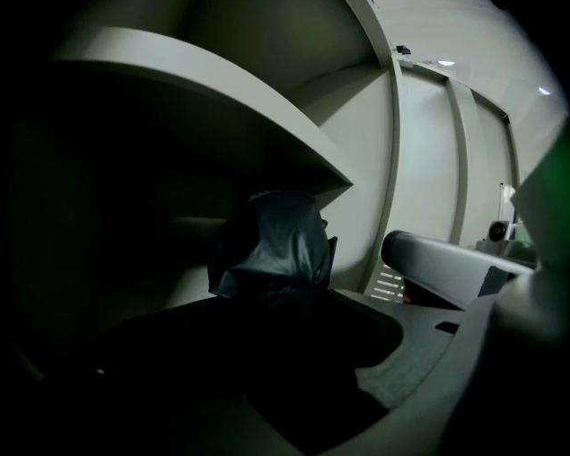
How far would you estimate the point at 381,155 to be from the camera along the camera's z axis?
0.142 meters

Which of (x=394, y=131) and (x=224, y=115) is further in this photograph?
(x=394, y=131)

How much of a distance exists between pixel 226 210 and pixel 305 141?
38.0 cm

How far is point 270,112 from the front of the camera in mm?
64

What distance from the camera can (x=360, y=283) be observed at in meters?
0.160

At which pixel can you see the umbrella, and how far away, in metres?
[271,240], 0.093 metres

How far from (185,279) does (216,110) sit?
244 mm

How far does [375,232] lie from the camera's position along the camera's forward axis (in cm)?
15.1

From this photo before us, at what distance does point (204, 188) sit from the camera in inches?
13.65

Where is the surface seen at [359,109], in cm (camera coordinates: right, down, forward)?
(11.7, -18.7, 15.5)

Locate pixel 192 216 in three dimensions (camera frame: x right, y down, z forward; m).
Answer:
(-0.266, -0.032, 0.346)

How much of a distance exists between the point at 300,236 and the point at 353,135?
186 millimetres

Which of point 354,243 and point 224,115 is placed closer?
point 224,115

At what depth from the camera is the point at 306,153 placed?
110mm

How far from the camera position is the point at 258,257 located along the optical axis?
0.281 feet

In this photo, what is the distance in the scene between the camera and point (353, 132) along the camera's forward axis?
167 millimetres

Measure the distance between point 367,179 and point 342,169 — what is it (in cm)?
5.0

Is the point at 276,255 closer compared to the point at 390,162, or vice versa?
the point at 276,255
